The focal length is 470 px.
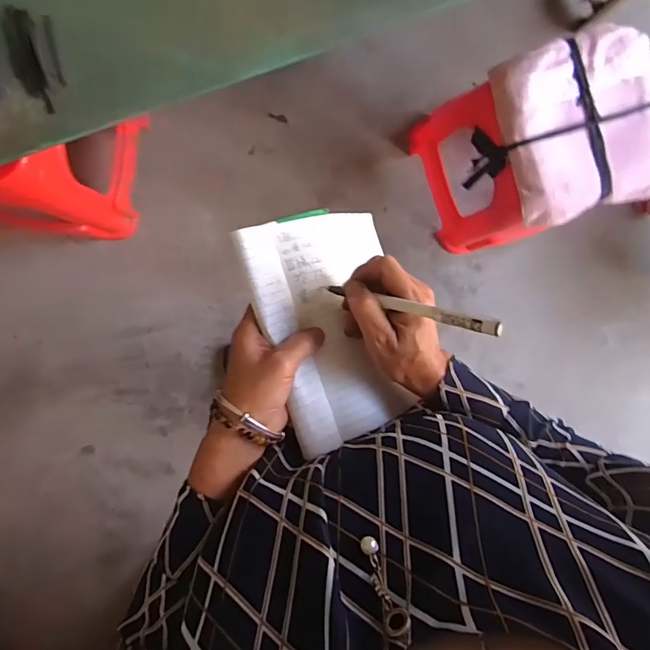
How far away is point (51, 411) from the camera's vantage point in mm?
1604

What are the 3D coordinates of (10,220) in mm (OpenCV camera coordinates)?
(-878, -293, 1327)

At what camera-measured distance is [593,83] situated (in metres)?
0.92

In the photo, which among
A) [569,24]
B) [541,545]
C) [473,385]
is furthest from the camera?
[569,24]

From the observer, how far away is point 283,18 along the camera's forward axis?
739 mm

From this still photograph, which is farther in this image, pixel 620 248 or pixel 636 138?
pixel 620 248

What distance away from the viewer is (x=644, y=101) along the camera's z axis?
925mm

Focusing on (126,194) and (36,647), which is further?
(36,647)

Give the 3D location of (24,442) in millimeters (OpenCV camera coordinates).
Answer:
(-1027, 401, 1620)

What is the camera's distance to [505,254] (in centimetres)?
138.5

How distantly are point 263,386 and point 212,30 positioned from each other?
0.62 m

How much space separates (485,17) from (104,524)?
1.93 meters

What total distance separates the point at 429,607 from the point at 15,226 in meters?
1.52

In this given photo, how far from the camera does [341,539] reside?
0.29 meters

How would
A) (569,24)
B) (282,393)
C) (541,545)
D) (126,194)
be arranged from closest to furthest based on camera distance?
(541,545) < (282,393) < (126,194) < (569,24)

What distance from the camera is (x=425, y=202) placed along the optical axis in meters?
1.40

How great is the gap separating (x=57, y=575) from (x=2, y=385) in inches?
25.95

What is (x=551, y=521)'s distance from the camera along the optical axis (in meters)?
0.27

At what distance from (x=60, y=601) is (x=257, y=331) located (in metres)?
1.70

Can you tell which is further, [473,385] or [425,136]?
[425,136]

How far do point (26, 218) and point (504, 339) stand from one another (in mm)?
1416

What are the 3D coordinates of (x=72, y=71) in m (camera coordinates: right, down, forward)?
(-0.384, -0.385, 0.721)

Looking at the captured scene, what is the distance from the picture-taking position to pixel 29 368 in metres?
1.57
